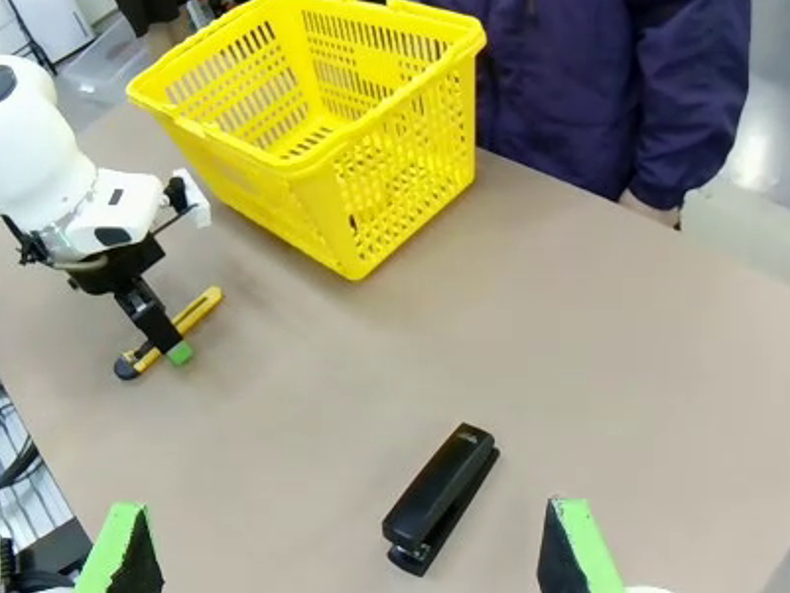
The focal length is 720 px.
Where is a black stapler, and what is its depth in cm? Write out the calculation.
Pixel: (432, 503)
Edges: (394, 561), (478, 431)
Span in pixels = √((478 − 394)² + (561 − 431)²) = 155 px
True span ≈ 11.8 cm
Depth = focal length × true span / span in pixels = 720 × 11.8 / 155 = 54.8 cm
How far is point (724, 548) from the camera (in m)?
0.442
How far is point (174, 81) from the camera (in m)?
0.808
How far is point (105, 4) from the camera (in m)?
4.060
